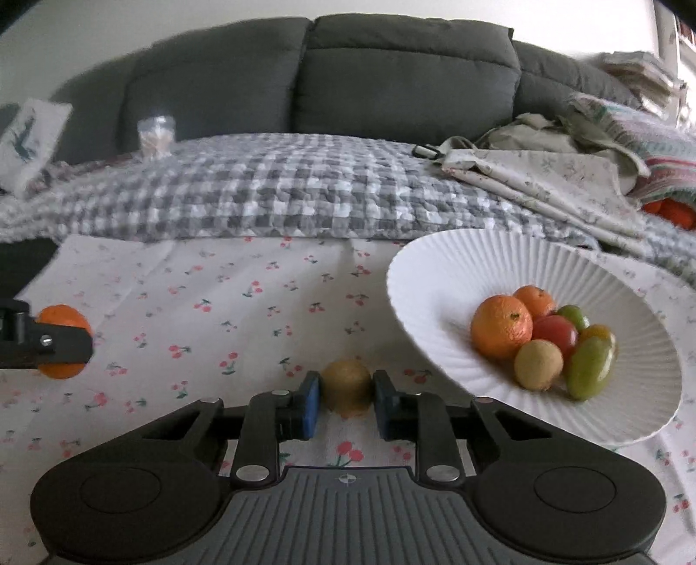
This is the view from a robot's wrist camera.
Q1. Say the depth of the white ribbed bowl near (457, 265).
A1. The depth is 9.2 in.

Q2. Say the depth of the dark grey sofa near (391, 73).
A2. The depth is 26.1 in.

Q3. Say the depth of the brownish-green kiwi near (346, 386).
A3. The depth is 4.9 in.

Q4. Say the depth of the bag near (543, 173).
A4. The depth is 16.7 in.

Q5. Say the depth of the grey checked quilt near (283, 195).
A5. The depth is 12.5 in.

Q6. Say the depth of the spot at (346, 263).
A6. The depth is 10.9 in.

